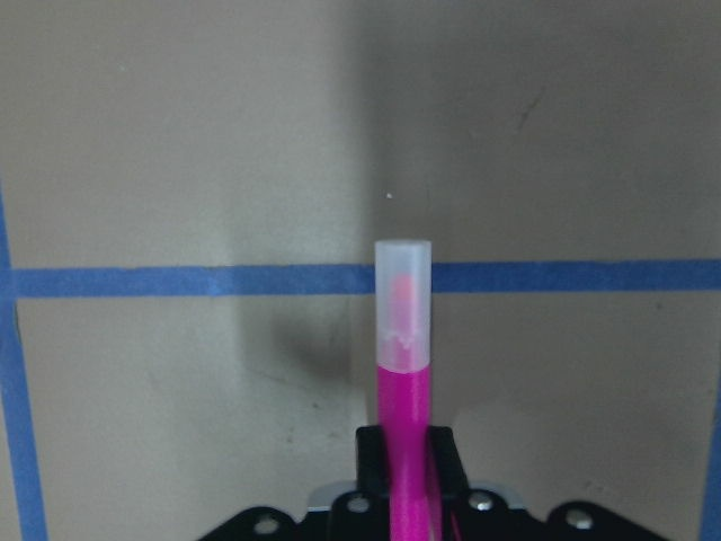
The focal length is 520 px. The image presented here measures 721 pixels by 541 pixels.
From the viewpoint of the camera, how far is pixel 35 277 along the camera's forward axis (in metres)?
0.184

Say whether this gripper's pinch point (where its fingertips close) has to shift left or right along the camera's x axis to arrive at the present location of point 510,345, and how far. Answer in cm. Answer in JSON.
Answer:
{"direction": "right", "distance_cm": 3.9}

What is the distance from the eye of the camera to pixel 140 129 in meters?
0.176

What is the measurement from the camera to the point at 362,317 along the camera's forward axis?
0.184 m

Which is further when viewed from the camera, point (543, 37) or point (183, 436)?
point (183, 436)

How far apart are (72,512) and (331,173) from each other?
161mm

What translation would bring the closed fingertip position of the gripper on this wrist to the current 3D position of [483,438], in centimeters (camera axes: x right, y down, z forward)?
(3.1, 0.3, 2.7)

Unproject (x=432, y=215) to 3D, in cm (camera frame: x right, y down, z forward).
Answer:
(2.3, -1.8, 17.7)

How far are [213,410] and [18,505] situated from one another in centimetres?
8.5

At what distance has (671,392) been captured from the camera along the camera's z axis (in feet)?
0.596

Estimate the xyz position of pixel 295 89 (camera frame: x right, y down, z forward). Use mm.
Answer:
(-23, -59, 172)

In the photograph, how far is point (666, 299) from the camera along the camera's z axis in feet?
0.579

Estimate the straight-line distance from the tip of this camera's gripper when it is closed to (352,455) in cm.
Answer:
3.8

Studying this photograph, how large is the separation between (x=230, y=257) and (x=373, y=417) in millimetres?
77

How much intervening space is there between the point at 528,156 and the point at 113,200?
14.2 cm

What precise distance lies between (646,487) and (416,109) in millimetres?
157

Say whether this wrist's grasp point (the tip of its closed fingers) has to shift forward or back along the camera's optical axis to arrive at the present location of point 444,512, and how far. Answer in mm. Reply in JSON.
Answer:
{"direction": "back", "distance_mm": 38}

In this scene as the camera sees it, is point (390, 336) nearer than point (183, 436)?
Yes

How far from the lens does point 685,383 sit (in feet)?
0.594

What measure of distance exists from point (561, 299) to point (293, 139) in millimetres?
106

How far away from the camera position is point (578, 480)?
0.188 metres

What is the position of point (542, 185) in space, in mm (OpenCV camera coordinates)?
(59, -28, 173)

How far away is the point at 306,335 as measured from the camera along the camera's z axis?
0.610ft

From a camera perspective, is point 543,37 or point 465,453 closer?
point 543,37

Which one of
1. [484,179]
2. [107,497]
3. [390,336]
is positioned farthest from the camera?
[107,497]

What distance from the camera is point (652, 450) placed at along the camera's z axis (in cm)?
18.5

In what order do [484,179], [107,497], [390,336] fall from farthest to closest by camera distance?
[107,497] > [484,179] > [390,336]
